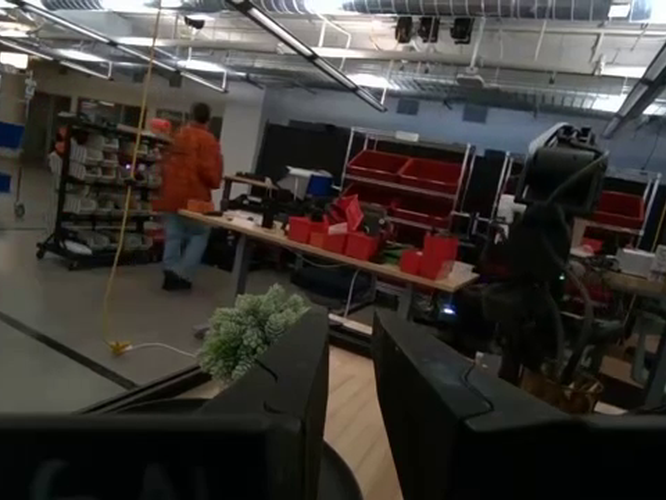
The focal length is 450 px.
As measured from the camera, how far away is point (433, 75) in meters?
4.635

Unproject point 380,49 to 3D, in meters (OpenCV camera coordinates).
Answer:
(0.463, -1.969, 4.434)

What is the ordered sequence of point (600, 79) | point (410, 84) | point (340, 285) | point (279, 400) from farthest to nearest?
point (410, 84) > point (600, 79) > point (340, 285) > point (279, 400)

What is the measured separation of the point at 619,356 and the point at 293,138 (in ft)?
11.944

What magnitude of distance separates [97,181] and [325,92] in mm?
2642

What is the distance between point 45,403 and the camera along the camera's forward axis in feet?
6.613

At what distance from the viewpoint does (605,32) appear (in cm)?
365.9

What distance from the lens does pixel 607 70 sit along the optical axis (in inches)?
145.99

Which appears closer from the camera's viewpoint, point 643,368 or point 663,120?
point 643,368

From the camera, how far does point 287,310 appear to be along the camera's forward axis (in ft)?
1.771

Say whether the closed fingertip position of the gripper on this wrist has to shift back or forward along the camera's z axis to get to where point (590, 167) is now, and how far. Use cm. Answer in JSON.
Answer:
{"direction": "forward", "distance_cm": 39.2}

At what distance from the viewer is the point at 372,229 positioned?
2.825 m

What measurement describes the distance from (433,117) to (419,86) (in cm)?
36.2

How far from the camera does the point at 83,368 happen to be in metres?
2.401

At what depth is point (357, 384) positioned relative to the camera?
0.705 meters

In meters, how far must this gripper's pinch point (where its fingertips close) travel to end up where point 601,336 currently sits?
0.476

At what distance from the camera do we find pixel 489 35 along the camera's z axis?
399.2 cm

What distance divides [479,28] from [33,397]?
14.007 feet

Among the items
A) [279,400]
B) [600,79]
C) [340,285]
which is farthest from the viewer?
[600,79]

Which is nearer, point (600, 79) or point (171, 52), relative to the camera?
point (600, 79)

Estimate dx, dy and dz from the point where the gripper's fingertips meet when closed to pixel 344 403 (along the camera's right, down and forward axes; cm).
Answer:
(1.0, 19.5, 51.8)

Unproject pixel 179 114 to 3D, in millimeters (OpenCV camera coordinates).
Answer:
(-1846, -1623, 5323)

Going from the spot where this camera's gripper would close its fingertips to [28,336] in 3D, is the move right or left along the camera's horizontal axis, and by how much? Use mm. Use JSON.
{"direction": "left", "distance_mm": 1845}

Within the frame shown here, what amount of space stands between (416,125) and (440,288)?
3112 mm

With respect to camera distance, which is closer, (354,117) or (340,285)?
(340,285)

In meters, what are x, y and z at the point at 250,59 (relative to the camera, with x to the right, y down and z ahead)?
(-0.948, -2.174, 5.088)

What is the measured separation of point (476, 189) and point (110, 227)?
12.199 ft
